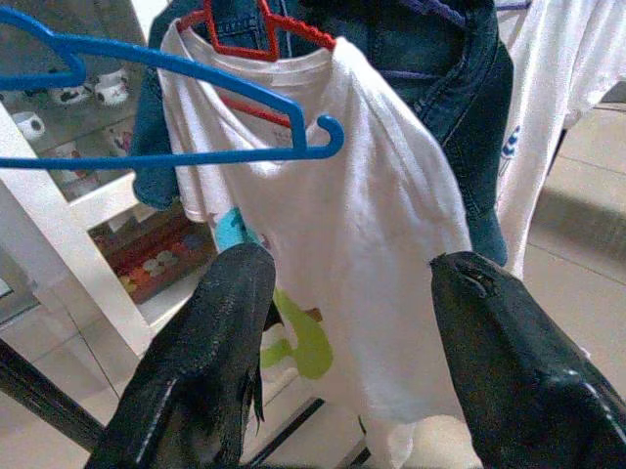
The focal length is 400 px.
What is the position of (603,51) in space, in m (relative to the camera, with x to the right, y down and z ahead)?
(0.368, -0.240, 0.508)

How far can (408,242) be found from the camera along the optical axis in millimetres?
287

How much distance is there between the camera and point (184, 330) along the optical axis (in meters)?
0.067

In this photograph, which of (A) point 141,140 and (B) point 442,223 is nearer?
(B) point 442,223

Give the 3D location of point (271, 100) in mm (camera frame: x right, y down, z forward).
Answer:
(-24, -71, 206)

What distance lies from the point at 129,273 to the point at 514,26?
3.160ft

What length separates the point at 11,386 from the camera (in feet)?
0.957

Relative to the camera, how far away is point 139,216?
2.896ft

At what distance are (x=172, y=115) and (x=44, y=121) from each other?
1.481ft

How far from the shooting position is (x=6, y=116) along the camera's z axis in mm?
607

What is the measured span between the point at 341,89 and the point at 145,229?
0.814 m

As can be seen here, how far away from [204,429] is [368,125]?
220mm

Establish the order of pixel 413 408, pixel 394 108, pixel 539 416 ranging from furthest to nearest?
pixel 413 408 > pixel 394 108 > pixel 539 416

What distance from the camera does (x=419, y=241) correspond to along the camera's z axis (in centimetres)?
28.1

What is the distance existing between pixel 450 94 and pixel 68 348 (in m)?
1.159

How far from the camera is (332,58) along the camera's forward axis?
252 mm

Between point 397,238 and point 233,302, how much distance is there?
0.756 feet

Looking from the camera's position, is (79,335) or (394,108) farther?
(79,335)

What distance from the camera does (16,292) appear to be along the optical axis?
1134mm

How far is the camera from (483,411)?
0.244 feet

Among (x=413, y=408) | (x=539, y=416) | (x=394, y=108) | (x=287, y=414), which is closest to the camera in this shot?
(x=539, y=416)

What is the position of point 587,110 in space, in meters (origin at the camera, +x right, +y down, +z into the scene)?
(0.379, -0.178, 0.555)
